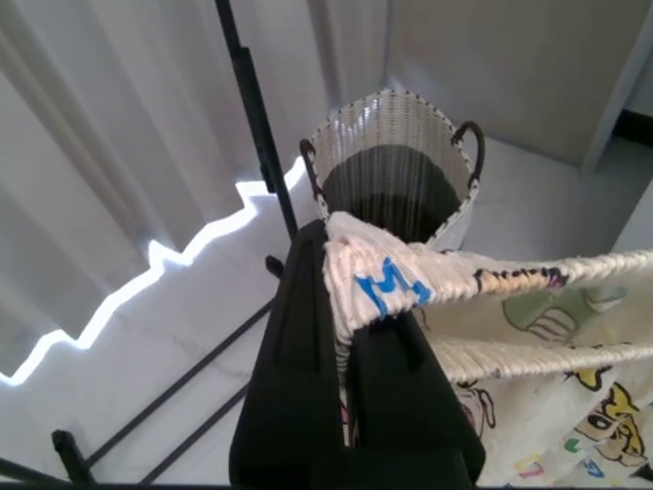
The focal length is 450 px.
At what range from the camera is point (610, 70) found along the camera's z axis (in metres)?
1.252

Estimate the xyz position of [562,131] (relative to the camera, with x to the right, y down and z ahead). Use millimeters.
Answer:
(731, -353, 1431)

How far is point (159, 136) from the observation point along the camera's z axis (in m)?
1.142

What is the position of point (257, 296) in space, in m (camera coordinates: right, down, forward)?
(-0.201, 0.149, 1.267)

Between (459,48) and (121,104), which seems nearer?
(121,104)

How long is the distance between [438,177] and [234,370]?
0.702m

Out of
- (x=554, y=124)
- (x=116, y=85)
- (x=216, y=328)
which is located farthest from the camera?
(x=554, y=124)

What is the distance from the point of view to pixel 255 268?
52.20 inches

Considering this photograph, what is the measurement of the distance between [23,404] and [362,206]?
106.4 cm

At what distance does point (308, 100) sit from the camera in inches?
58.41

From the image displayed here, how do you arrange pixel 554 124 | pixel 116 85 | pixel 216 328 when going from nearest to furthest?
pixel 116 85 < pixel 216 328 < pixel 554 124

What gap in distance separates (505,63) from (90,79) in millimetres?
1202

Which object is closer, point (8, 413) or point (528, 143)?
point (8, 413)

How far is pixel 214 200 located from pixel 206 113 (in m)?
0.289

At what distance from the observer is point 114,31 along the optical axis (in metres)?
0.938

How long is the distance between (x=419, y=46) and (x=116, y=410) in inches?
59.23

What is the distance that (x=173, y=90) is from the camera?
1.102 meters

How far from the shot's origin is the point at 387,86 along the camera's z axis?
1.774 m

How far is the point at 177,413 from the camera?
1.066m

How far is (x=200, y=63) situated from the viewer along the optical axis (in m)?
1.125

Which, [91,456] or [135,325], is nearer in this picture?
[91,456]

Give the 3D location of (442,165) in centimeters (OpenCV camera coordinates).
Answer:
(26.1, -18.0, 102.8)

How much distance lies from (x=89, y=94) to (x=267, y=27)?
53.3 cm
